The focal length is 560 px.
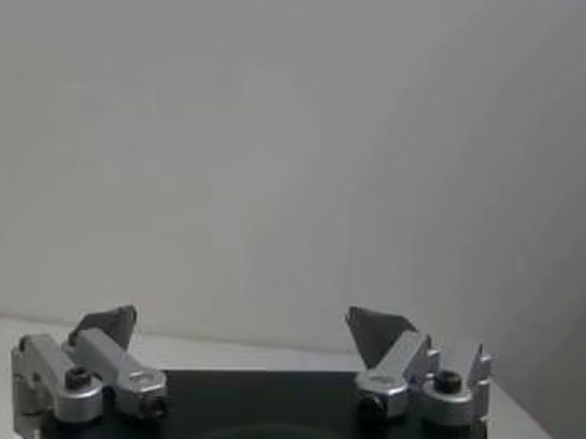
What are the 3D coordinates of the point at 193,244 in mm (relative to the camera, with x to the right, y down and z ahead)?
(-121, 29, 664)

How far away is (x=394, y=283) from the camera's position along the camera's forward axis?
0.684 metres

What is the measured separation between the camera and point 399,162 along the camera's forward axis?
0.665 m

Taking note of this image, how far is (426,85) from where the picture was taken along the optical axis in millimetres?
654

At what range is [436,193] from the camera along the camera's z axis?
672mm

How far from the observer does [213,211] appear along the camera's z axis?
0.660 m

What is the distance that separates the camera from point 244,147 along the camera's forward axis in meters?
0.652

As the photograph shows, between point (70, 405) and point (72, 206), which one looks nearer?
point (70, 405)

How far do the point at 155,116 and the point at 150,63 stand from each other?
62 millimetres

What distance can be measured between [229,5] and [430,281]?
0.399m

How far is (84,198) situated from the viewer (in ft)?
2.132

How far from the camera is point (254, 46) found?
2.091 feet

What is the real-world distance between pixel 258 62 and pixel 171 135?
13.3 cm

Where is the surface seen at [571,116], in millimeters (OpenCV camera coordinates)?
(311, -118, 670)

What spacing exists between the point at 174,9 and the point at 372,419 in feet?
1.908

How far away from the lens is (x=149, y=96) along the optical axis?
2.094 feet

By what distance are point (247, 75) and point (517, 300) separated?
0.409m

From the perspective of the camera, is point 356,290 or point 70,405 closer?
point 70,405

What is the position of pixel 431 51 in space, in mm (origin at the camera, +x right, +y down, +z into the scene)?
(155, -191, 649)

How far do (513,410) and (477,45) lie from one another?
386 mm
